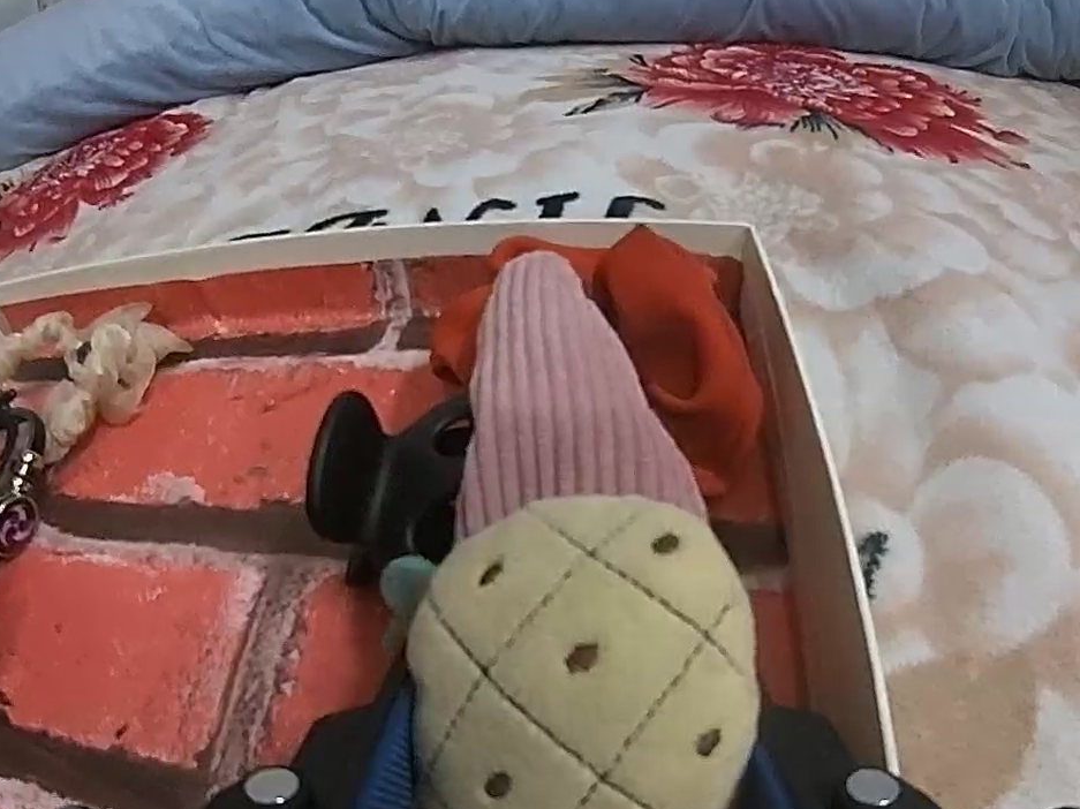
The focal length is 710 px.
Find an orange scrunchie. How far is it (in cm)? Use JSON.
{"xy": [688, 352], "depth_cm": 15.5}
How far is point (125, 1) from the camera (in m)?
0.518
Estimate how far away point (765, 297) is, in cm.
19.0
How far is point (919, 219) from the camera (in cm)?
25.4
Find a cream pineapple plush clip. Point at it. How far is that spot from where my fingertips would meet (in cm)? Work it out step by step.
Where the fingertips would meet: at (572, 662), depth ~ 12.9 cm
Cream pineapple plush clip: at (586, 627), depth ~ 9.4 cm
Forward = object depth - fingertip depth = 9.4 - 12.9 = -3.5 cm
Right of the fingertips ~ 0.2 cm
Down from the fingertips ~ -1.5 cm
Straight-line distance = sqrt(forward**2 + right**2 + down**2) = sqrt((-3.5)**2 + 0.2**2 + (-1.5)**2) = 3.8 cm
